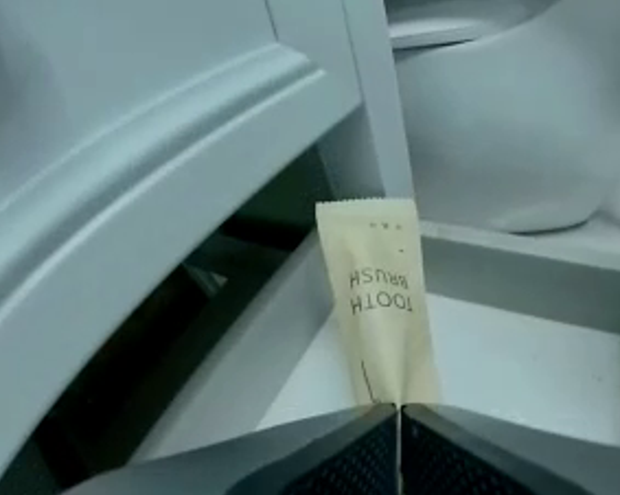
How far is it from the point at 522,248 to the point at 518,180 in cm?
40.0

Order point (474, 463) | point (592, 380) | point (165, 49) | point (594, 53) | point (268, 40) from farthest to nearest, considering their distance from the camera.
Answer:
1. point (594, 53)
2. point (592, 380)
3. point (268, 40)
4. point (165, 49)
5. point (474, 463)

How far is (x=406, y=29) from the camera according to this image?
0.401 metres

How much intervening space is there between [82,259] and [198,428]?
0.120 meters

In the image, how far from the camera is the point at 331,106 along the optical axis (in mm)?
155

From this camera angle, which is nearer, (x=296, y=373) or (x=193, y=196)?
(x=193, y=196)

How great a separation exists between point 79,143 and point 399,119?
187 millimetres

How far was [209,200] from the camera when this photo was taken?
0.111 m

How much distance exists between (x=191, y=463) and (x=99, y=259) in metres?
0.056

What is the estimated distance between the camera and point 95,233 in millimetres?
84

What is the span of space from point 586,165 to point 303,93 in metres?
0.557

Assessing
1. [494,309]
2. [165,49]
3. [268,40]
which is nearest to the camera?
[165,49]

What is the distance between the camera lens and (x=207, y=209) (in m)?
0.111

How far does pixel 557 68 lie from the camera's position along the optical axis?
34.0cm

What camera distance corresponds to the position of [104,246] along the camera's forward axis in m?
0.086

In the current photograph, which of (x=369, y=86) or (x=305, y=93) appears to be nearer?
(x=305, y=93)

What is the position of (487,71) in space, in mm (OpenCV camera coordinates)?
(237, -248, 377)

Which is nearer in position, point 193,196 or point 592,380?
point 193,196

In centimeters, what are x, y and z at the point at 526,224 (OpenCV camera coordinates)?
(42.0, -4.3, 55.4)

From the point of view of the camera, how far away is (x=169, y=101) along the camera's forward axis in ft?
0.323

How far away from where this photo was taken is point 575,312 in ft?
0.562

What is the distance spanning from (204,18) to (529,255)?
198 mm

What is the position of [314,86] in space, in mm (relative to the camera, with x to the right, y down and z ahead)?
(0, -73, 142)
